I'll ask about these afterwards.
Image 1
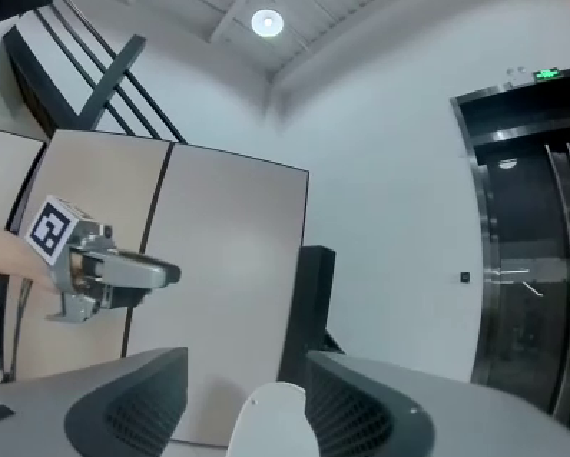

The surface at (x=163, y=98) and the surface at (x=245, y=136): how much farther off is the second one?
0.87 meters
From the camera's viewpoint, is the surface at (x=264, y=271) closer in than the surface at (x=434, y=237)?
Yes
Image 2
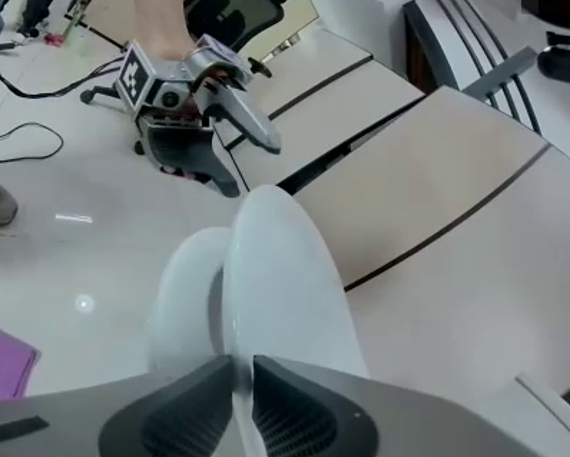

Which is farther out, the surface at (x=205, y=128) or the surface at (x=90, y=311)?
The surface at (x=90, y=311)
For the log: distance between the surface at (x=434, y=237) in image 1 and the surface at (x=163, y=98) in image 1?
4.18 meters
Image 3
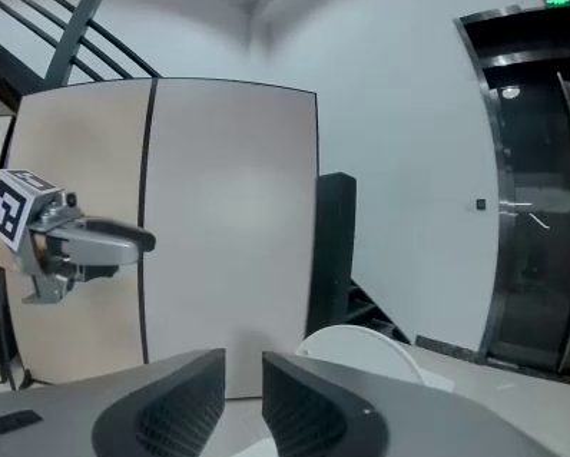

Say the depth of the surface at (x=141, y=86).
0.86 meters
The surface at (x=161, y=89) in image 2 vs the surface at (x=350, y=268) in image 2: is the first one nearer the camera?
Yes
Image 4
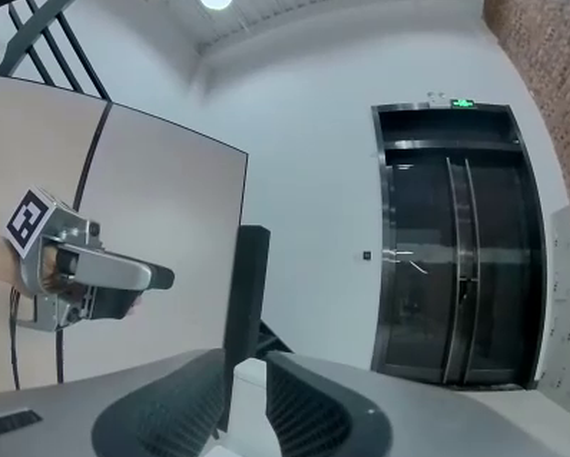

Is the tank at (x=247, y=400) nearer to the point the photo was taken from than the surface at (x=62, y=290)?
No
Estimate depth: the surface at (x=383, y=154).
2.49 meters
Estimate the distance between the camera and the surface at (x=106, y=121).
0.80 meters
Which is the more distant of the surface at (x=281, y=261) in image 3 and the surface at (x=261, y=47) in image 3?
The surface at (x=261, y=47) in image 3
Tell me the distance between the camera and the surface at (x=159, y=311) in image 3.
0.90 meters
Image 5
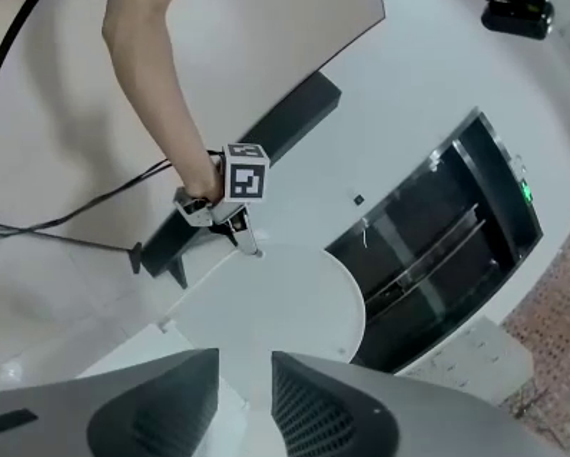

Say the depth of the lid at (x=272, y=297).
0.45 meters
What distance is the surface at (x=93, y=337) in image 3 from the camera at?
0.77 meters
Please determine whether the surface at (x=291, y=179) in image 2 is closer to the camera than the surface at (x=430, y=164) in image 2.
No
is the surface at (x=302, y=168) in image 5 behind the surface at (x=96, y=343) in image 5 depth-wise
Yes
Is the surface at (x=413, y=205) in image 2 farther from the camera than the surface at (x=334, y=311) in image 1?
No
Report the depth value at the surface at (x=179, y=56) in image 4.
3.29 meters
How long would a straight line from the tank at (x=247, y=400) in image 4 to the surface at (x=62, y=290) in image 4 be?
0.61 meters
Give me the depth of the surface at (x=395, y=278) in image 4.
2.27 meters
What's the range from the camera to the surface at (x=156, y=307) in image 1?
0.96 meters
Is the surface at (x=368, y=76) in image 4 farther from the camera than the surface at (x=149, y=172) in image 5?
Yes
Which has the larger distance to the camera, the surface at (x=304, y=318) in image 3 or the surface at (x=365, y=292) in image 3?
The surface at (x=365, y=292) in image 3
